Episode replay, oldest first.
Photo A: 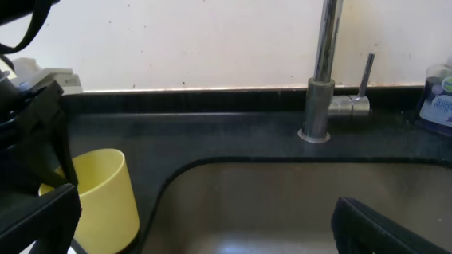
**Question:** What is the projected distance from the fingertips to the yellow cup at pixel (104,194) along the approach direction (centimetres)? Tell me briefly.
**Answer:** The yellow cup at pixel (104,194): 8.1 centimeters.

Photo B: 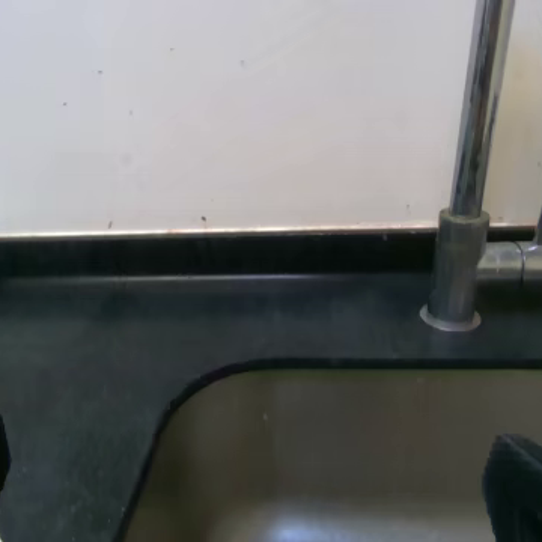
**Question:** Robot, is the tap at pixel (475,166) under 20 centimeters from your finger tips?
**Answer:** No

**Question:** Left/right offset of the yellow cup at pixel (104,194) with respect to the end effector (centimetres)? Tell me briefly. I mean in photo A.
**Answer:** Roughly 8.4 centimeters left.

